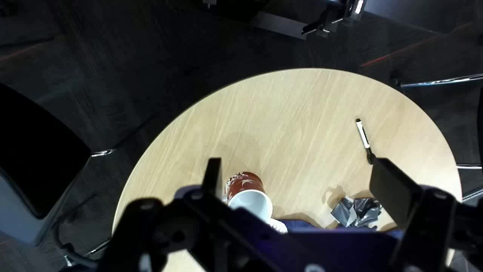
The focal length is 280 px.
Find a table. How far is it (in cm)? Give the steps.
Location: (286, 121)
Edges: (148, 146), (450, 149)
Span in pixels = sqrt((450 - 148)^2 + (149 - 146)^2) = 302 px
True span: about 72.9 cm
Depth = focal length * true span / span in pixels = 280 * 72.9 / 302 = 67.6 cm
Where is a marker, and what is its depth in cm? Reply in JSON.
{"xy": [363, 136], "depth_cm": 64.1}
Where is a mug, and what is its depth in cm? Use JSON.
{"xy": [247, 193], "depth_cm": 60.3}
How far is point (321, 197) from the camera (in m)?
0.681
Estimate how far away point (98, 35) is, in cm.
120.7
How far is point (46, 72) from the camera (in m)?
1.219
